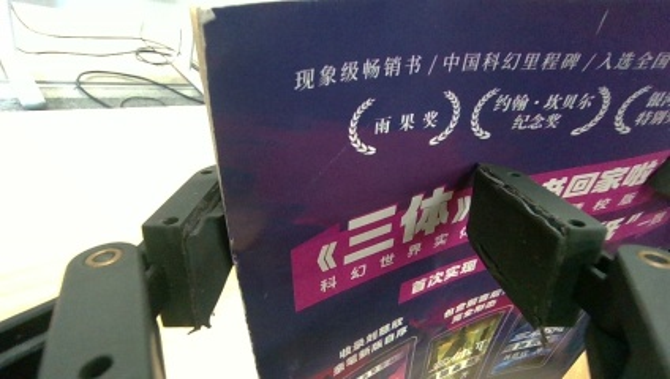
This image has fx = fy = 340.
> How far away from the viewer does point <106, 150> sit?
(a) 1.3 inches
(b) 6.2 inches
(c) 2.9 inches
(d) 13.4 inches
d
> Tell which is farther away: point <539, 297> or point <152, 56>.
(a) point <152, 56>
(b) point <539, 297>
a
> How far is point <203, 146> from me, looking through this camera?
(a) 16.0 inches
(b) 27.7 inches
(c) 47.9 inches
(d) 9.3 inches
a
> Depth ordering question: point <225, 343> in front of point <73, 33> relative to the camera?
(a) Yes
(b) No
a
